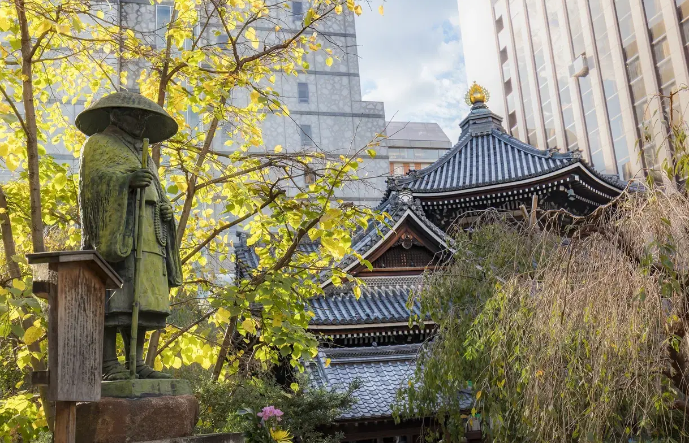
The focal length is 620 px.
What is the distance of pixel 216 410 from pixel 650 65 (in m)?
23.5

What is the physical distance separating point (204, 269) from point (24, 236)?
2.46 m

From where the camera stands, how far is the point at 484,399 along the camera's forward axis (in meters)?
6.64

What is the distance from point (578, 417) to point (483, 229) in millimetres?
3650

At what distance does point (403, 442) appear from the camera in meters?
17.2

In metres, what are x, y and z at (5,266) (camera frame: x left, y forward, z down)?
(3.73, 6.93, 0.50)

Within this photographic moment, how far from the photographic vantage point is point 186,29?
22.0 ft

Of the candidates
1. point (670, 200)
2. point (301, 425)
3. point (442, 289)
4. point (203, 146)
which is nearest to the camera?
point (670, 200)

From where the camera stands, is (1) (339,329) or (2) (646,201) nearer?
(2) (646,201)

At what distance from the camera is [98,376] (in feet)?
10.5

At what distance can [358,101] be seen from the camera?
26.2 metres

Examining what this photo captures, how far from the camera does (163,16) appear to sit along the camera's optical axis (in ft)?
81.0

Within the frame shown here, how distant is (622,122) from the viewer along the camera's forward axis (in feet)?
91.0

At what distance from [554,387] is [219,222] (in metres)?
4.84

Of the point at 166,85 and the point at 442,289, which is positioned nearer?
the point at 166,85

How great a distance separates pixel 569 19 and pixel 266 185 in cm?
3043

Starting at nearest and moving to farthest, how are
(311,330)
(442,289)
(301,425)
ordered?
(442,289), (301,425), (311,330)

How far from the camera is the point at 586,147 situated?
30.5m

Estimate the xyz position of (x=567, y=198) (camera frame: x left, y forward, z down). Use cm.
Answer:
(-572, 1588, -59)

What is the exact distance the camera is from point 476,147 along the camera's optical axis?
18941 mm

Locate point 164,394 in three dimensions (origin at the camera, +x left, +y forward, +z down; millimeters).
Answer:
(1058, 3699, 1022)

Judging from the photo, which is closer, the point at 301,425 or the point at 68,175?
the point at 68,175

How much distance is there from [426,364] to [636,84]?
23242 mm
